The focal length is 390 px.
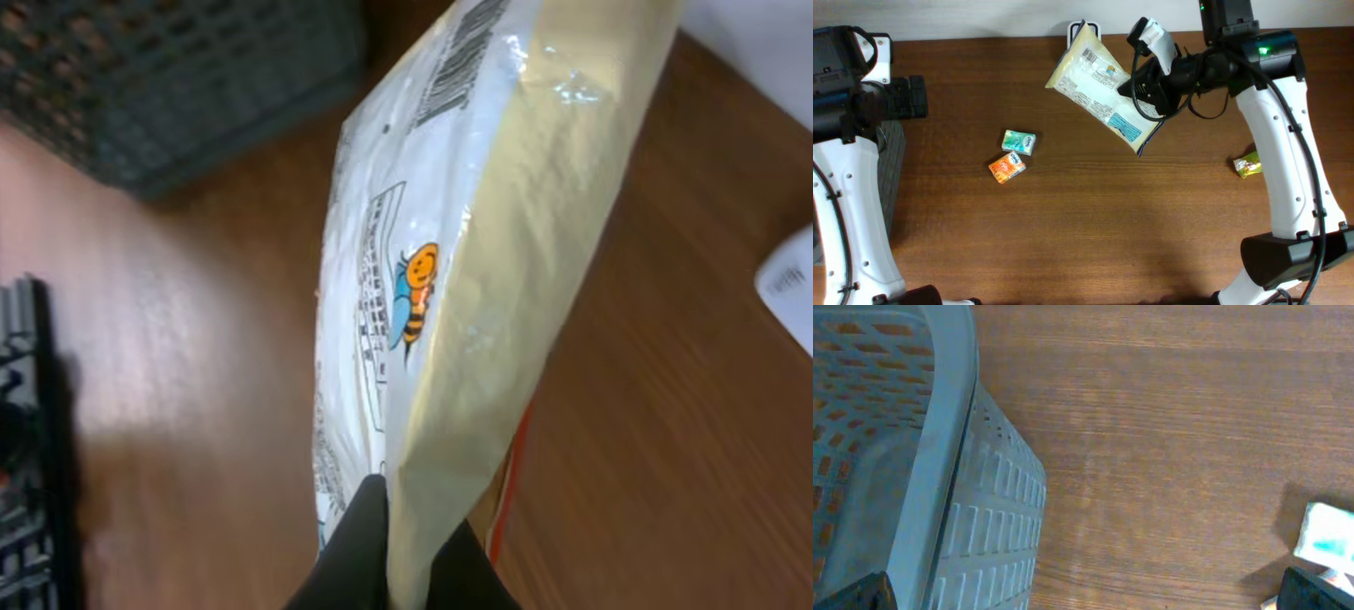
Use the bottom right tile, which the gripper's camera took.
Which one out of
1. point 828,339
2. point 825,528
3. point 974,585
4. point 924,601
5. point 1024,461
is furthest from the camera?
point 825,528

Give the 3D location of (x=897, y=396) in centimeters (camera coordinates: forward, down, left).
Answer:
(35.2, -5.5, 16.7)

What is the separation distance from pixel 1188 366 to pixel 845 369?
1.079ft

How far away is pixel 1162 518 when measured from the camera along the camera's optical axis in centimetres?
40.0

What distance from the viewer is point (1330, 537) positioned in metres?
0.340

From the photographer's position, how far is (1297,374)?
402 millimetres

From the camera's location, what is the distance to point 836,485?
423 mm

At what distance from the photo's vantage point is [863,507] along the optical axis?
0.449m

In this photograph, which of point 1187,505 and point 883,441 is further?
point 883,441

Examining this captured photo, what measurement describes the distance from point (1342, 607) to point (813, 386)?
39.2 centimetres

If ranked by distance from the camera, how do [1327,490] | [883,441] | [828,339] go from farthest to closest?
[883,441] → [1327,490] → [828,339]

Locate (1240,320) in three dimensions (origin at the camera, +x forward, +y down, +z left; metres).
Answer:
(0.429, -0.153, -0.175)

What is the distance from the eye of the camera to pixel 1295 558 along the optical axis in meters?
0.365

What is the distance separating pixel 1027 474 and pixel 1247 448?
227mm

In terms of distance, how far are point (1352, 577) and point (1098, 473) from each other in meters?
0.259

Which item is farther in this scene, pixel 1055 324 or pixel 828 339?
pixel 1055 324

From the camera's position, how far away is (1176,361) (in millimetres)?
434

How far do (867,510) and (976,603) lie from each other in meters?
0.285

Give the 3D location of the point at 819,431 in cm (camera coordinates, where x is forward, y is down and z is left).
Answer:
(38.1, -2.6, 25.7)

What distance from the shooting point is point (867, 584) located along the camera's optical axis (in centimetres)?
8.5

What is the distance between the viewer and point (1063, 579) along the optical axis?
1.341 feet

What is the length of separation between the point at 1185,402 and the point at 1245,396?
6.3 cm
